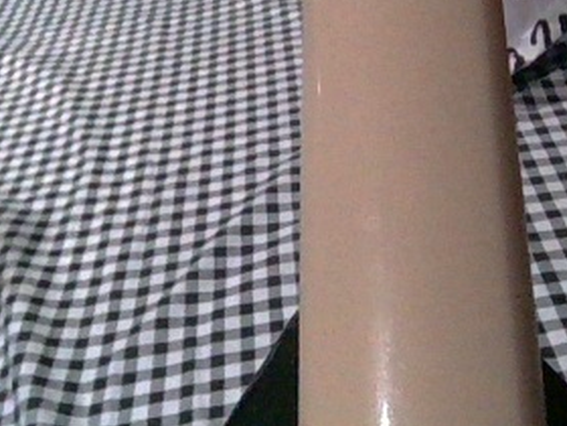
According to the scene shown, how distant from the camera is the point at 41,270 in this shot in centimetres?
66.6

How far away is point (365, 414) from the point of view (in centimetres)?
7.4

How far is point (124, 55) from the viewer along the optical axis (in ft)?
3.057

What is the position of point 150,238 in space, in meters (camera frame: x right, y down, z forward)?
(-0.108, 0.020, 0.671)

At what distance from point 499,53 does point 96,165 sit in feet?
2.338

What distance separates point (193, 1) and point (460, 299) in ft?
3.185

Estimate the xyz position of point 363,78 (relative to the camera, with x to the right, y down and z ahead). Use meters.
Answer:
(0.009, -0.015, 0.088)

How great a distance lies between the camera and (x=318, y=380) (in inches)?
3.11

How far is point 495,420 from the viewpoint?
0.073 meters

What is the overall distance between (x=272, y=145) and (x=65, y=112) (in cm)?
25.9

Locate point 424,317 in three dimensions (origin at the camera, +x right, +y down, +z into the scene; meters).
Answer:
(0.013, 0.010, 0.076)

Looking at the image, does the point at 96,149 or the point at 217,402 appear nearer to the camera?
the point at 217,402

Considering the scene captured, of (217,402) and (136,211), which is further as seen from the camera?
(136,211)

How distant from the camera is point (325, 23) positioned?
94mm

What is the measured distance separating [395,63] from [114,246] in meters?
0.607

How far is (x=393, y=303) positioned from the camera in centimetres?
7.7

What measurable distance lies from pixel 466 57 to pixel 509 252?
0.022 metres

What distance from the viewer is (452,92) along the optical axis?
0.279 ft

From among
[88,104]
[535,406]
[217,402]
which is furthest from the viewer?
[88,104]

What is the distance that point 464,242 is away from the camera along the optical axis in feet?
0.259

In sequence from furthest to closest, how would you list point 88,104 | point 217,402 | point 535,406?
point 88,104 > point 217,402 > point 535,406
